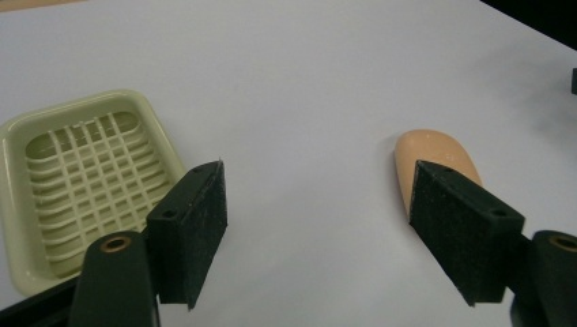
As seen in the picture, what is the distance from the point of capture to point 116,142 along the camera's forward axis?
192 millimetres

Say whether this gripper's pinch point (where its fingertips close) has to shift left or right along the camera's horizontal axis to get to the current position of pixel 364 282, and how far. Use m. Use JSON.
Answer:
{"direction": "right", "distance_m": 0.034}

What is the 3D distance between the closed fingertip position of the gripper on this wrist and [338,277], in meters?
0.085

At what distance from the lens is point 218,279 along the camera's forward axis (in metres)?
0.164

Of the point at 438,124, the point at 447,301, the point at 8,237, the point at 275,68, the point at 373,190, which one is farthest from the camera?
the point at 275,68

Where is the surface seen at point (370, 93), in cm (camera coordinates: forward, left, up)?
(27.7, -7.7, 6.6)

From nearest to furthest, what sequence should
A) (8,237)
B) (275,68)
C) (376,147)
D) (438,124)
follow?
(8,237) < (376,147) < (438,124) < (275,68)

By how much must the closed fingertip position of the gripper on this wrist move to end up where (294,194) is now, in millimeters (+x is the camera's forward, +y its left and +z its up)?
(89, 6, -13)

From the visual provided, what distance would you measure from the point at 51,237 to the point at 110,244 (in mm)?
120

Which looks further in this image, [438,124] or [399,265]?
[438,124]

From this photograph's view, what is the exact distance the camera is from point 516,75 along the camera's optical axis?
0.323m

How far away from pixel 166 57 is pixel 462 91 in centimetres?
28.9

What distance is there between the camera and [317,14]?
1.164 feet

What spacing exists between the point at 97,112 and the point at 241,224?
0.121 meters

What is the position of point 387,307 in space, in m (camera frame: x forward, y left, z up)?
(0.165, -0.055, -0.080)

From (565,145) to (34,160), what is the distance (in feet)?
1.349

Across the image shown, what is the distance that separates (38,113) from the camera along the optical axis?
0.180 m

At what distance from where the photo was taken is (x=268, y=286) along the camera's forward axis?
6.50 inches

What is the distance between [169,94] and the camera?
0.809 ft

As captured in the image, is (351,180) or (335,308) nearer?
(335,308)

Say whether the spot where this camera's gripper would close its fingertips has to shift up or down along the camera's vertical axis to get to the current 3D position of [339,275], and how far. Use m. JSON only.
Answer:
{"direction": "down", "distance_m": 0.058}

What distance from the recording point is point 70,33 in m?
0.281

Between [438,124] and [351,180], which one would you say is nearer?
[351,180]

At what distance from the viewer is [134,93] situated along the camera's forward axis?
199 millimetres

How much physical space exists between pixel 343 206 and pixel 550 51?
371mm

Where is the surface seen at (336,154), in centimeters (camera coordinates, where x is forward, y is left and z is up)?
(22.8, -3.7, 0.7)

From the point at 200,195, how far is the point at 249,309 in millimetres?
104
